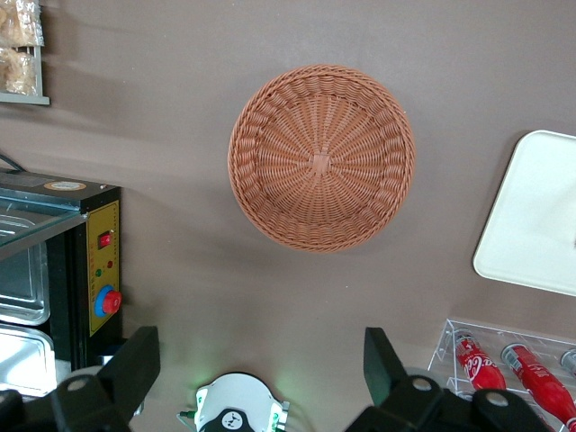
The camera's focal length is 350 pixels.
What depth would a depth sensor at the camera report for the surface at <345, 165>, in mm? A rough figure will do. Measured from the camera, the surface at <345, 165> is 586 millimeters away.
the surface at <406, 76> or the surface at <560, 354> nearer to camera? The nearer to the camera, of the surface at <406, 76> and the surface at <560, 354>, is the surface at <406, 76>.
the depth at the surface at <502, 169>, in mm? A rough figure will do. The distance between the lens and the surface at <502, 169> is 585 millimeters.
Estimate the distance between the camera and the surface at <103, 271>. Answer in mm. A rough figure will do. The range from the camera to the surface at <103, 271> is 624 millimeters.
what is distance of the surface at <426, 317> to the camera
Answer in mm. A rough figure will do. The estimated depth of the surface at <426, 317> from the camera is 671 millimeters.
